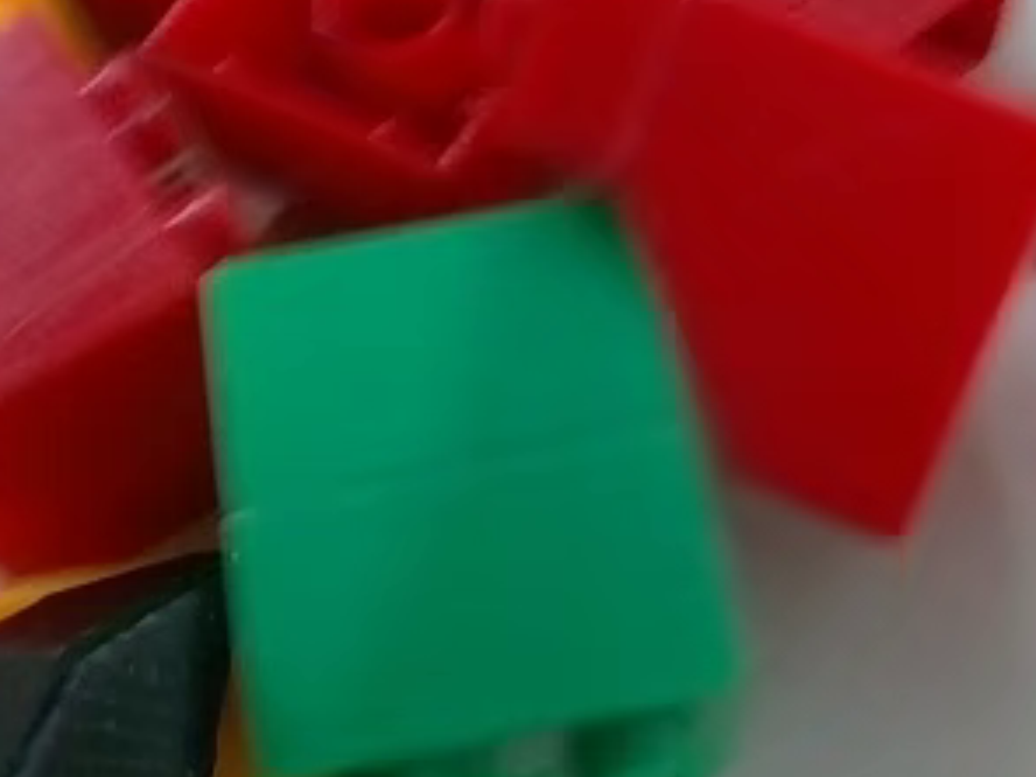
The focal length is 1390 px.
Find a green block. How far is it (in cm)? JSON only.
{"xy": [477, 565], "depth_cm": 8.9}
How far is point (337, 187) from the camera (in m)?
0.114
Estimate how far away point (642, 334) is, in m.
0.095
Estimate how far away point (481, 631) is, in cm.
8.8
